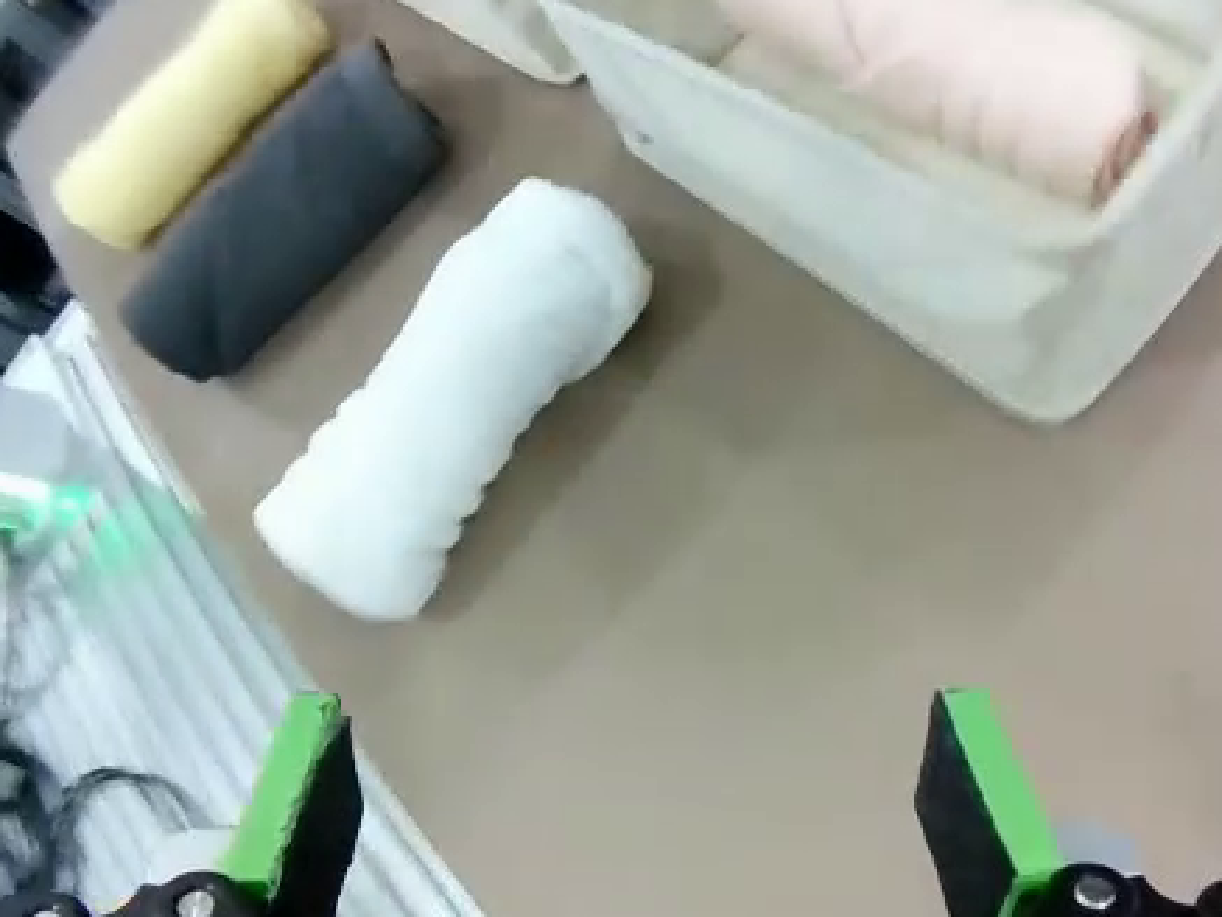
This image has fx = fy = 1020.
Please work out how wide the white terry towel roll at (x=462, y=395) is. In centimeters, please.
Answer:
Approximately 6.9 centimeters
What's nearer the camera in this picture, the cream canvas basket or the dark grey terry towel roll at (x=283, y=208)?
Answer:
The cream canvas basket
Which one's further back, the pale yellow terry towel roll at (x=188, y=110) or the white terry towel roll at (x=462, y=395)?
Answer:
The pale yellow terry towel roll
